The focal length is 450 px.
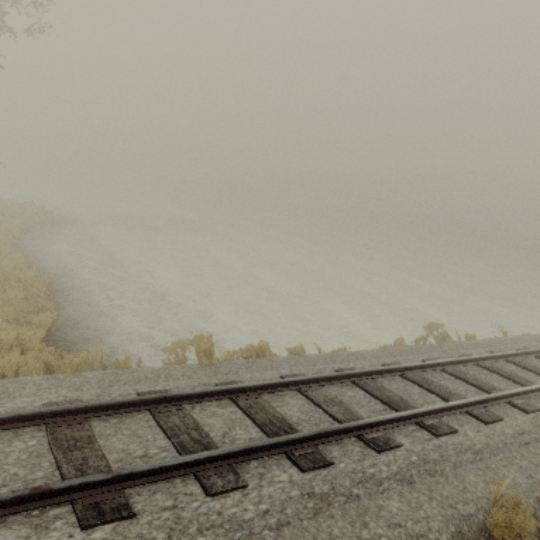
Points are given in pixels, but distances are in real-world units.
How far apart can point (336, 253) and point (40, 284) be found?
2533 cm

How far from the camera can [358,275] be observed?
92.4 ft

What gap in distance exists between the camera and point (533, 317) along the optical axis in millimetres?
25066

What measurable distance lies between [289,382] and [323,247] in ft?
96.3

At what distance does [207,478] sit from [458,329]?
56.4ft

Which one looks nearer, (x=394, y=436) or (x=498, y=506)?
(x=498, y=506)

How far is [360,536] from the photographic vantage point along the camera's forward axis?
4.93 meters

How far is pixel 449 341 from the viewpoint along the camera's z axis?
557 inches

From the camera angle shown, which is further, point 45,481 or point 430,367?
point 430,367

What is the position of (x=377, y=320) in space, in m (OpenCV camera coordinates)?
(4.27, 2.14, 18.51)

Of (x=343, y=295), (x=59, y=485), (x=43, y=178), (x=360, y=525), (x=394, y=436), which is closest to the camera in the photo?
(x=59, y=485)

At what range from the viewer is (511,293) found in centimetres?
3176

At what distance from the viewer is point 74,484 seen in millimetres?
4338

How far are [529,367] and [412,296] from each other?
13375 mm

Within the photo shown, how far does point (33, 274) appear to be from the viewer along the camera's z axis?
42.7 feet

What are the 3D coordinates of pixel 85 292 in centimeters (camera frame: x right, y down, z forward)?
(-589, 75, 1393)

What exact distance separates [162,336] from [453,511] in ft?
26.4

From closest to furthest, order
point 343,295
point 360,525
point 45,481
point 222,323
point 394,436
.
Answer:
point 45,481
point 360,525
point 394,436
point 222,323
point 343,295

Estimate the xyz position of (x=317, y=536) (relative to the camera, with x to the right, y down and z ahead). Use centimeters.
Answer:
(54, 301, 481)

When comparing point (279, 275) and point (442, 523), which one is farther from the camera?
point (279, 275)

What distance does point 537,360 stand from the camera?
12.7 meters
